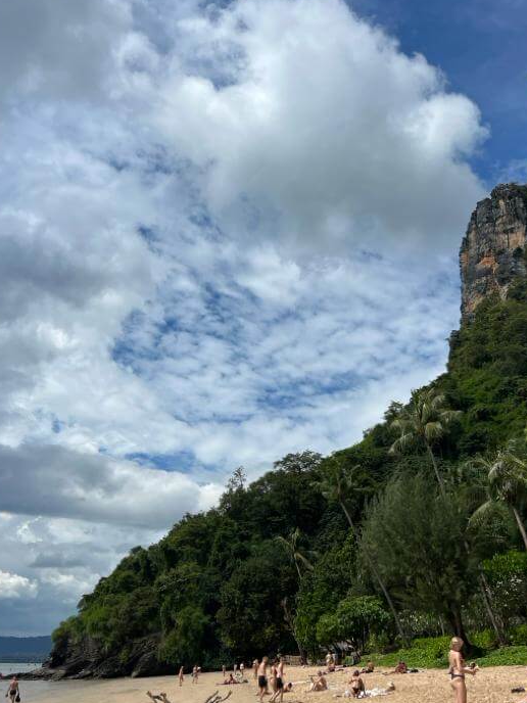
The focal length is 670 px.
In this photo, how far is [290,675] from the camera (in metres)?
37.2

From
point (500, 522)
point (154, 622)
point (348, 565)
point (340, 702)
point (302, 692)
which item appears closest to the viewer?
point (340, 702)

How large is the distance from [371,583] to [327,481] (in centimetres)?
852

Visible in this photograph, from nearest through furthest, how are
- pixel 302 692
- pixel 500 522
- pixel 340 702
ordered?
pixel 340 702, pixel 302 692, pixel 500 522

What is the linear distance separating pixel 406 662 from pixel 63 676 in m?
51.0

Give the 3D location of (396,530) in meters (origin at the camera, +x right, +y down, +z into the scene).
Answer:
(6.51, 8.78, 31.79)

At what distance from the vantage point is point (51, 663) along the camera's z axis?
3069 inches

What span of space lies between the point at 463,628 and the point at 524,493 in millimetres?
7636

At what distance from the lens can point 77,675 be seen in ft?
226

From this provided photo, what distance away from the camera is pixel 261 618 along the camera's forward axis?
2194 inches

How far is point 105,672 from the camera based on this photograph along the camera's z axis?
65.8 m

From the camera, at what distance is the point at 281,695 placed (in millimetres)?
22883

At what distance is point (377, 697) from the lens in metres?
19.7

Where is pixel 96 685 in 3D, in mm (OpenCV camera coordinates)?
(-13908, 27879, 54720)

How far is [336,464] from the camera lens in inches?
2250

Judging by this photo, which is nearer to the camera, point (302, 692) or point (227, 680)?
point (302, 692)

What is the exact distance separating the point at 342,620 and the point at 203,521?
35898mm

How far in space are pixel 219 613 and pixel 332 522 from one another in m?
14.8

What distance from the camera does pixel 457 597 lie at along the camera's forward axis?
3034 centimetres

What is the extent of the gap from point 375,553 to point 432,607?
6240 millimetres

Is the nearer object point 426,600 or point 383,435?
point 426,600

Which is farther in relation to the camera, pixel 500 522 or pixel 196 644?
pixel 196 644

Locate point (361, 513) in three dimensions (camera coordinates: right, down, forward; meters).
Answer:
(9.00, 14.97, 60.26)
